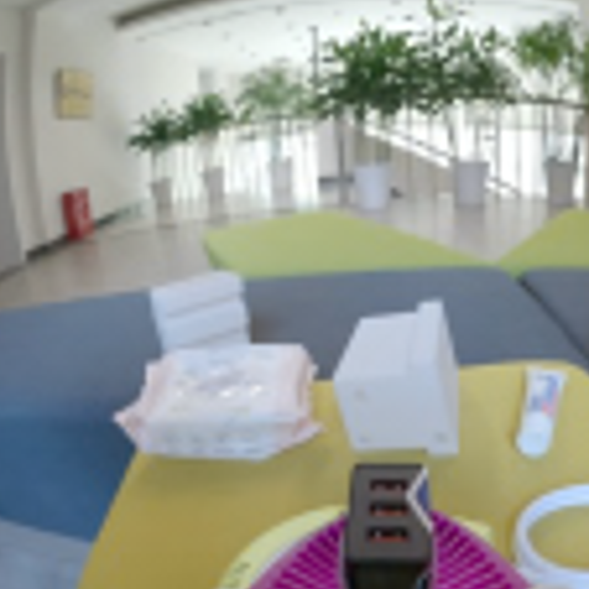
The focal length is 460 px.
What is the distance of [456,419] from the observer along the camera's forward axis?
0.994ft

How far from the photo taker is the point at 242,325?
54.6cm

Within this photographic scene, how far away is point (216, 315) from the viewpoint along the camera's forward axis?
535mm

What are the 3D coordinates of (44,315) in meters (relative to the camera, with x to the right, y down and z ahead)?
(-0.571, 0.030, 0.915)

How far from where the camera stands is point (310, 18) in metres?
6.168

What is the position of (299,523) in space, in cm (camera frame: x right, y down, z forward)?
(-0.1, 11.5, 21.1)

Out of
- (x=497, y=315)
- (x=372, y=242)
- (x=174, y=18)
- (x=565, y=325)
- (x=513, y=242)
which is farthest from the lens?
(x=174, y=18)

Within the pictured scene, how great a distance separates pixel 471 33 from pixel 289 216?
3.215 metres

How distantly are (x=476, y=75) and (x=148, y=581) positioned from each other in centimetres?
426.4

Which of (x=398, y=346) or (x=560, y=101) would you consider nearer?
(x=398, y=346)

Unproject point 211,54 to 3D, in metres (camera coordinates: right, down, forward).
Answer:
(-1.585, -4.112, 6.963)

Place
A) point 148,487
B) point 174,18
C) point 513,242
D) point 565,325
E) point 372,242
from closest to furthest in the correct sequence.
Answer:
point 148,487 → point 565,325 → point 372,242 → point 513,242 → point 174,18

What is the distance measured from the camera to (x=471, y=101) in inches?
146.28

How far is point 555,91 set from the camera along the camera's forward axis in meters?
3.672

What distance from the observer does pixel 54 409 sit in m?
0.539

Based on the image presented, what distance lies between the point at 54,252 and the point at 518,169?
506.1 cm

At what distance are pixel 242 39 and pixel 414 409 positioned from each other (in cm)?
773.9

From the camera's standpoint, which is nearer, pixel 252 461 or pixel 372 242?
pixel 252 461

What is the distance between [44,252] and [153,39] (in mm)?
3986

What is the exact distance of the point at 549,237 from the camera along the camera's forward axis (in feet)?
3.498

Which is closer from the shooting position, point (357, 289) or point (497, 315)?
point (497, 315)

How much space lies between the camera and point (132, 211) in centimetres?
610.8

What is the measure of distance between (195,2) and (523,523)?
674.8 centimetres
